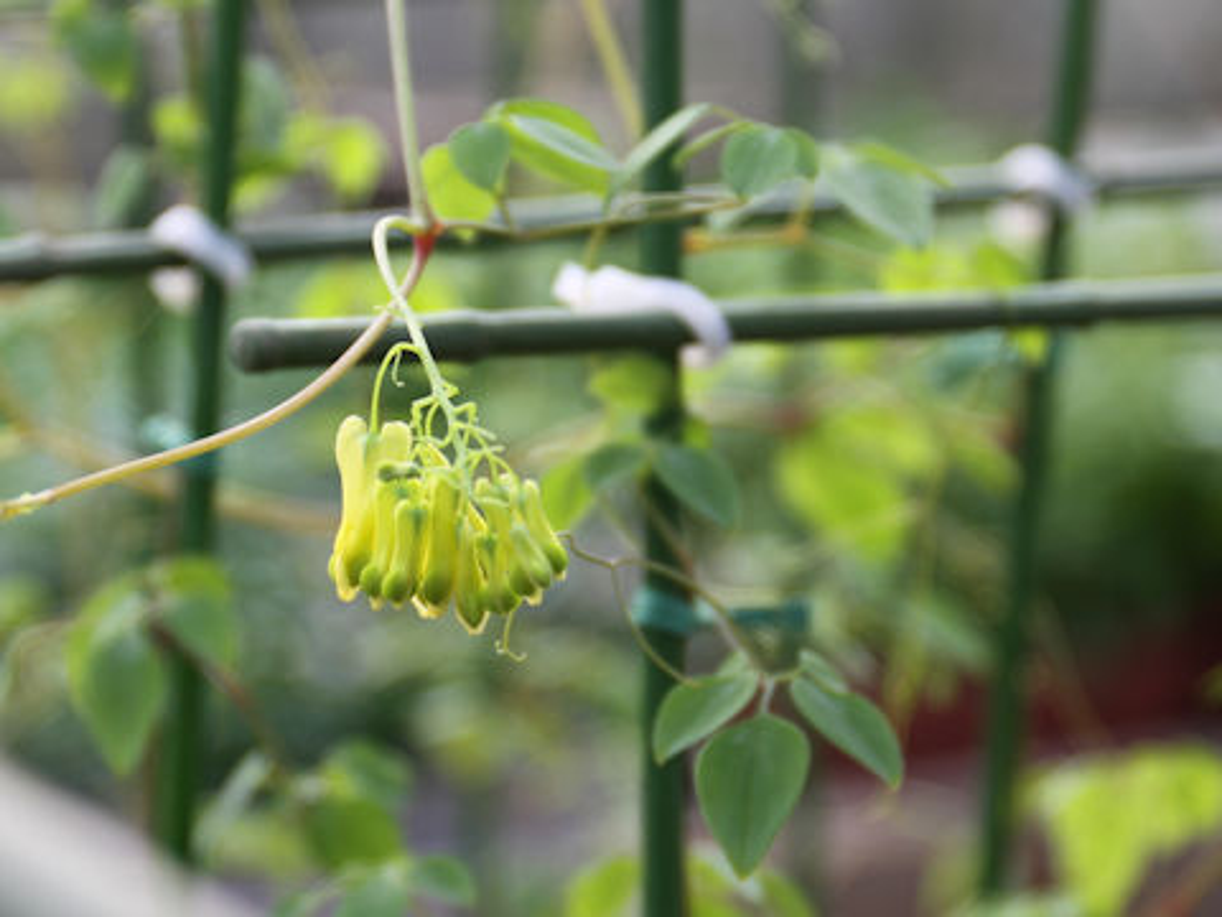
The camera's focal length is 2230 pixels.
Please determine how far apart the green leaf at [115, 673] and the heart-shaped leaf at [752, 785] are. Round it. It's about 19 centimetres.
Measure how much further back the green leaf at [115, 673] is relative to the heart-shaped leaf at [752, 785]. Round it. Around 10 centimetres deeper.
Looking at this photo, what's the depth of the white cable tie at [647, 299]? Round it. It's roughly 52 centimetres from the lens.
